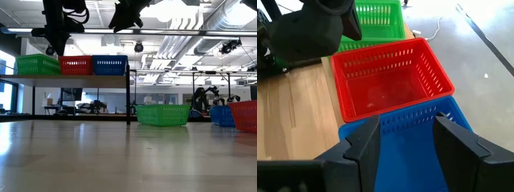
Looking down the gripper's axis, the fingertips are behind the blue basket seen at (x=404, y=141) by 13.5 cm.
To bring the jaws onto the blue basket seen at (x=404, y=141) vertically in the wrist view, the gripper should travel 11.2 cm down.
